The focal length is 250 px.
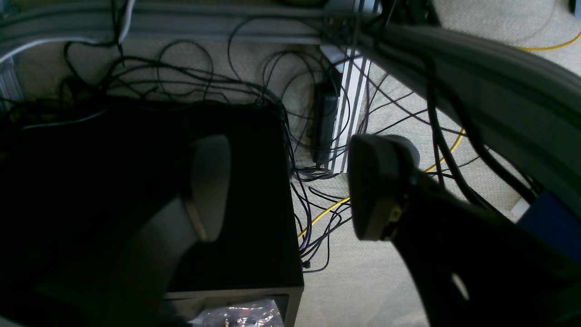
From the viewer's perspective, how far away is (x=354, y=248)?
43.34 inches

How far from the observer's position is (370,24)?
383 millimetres

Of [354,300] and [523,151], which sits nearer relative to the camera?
[523,151]

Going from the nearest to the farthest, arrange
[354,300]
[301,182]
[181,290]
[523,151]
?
[523,151], [181,290], [301,182], [354,300]

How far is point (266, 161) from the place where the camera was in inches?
16.89

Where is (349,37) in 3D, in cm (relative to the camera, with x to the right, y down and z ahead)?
(11.1, -26.3, 50.5)

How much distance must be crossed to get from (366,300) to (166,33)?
4.856 ft

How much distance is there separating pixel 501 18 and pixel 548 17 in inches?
5.51

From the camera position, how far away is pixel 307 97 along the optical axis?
63.9 cm

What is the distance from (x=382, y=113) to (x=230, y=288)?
2.071ft

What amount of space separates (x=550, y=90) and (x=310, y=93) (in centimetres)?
51.4

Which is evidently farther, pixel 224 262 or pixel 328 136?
pixel 328 136

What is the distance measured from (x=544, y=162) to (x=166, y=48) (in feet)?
2.16

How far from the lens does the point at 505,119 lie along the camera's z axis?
18.0 centimetres

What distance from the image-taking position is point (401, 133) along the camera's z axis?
761mm

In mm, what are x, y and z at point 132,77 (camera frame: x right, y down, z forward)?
(-390, -211, 586)

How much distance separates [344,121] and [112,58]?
573 mm

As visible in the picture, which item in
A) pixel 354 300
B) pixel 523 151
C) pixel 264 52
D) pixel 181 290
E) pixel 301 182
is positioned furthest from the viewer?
pixel 354 300

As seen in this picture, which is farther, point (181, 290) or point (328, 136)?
point (328, 136)

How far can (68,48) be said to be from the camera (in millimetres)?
543

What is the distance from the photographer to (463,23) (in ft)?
2.12

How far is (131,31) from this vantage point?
49.6cm

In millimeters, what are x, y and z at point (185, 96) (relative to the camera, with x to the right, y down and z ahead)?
(-274, -176, 617)
